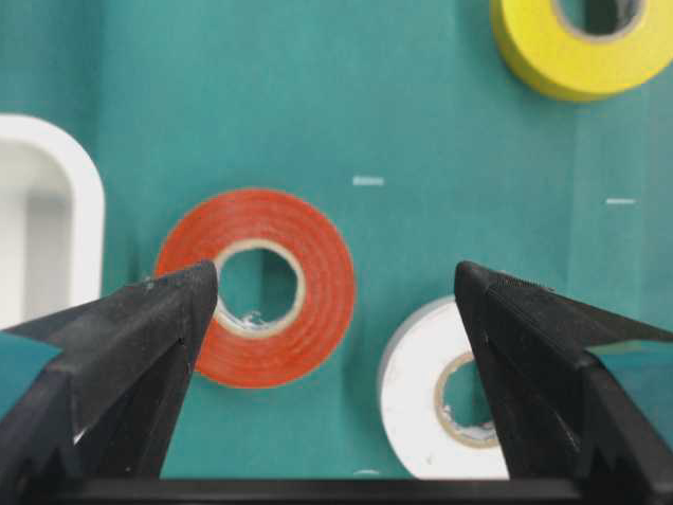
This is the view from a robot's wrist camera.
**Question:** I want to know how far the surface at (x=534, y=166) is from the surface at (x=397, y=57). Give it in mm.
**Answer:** Around 72mm

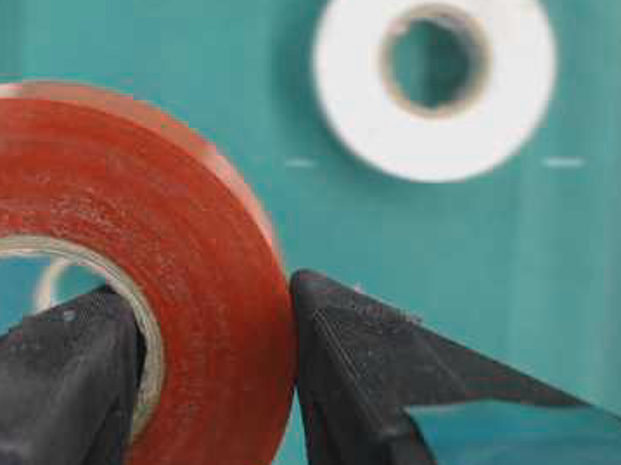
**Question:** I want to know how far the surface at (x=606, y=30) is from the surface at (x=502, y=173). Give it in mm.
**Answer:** Around 60mm

